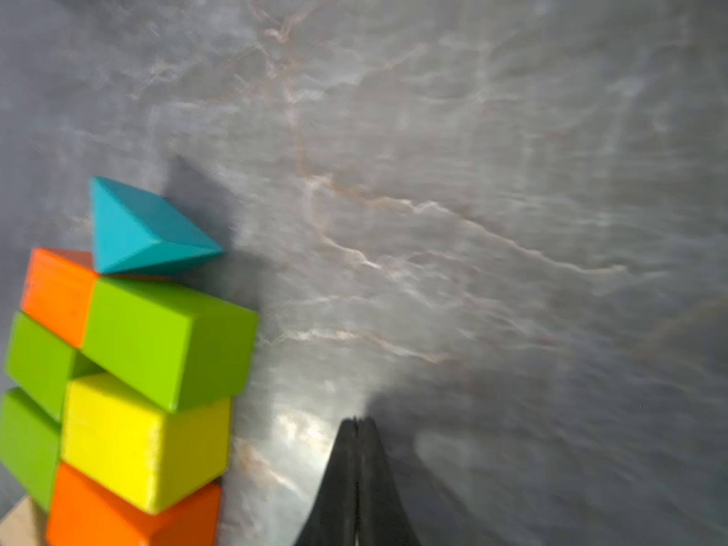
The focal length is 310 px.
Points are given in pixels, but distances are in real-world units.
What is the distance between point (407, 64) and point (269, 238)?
0.08 meters

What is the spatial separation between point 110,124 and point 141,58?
0.134ft

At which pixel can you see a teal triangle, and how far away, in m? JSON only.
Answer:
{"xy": [142, 232], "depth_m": 0.106}

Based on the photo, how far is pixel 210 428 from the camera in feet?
0.37

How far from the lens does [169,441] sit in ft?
0.32

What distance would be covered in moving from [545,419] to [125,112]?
0.787 feet

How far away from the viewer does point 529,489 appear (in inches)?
3.23

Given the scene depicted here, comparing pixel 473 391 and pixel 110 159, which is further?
pixel 110 159

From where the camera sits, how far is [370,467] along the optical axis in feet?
0.24

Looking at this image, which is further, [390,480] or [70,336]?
[70,336]

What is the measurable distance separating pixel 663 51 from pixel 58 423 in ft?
0.77

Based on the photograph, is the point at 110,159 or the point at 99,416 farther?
the point at 110,159

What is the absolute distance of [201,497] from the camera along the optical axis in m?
0.11

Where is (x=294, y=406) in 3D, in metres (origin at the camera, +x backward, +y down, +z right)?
(-0.111, 0.045, -0.025)

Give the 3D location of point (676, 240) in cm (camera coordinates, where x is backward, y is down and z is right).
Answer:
(-7.4, -0.7, 7.3)

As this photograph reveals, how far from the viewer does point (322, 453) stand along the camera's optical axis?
0.347 feet

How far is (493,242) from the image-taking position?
8.9 cm

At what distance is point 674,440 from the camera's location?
7.2cm
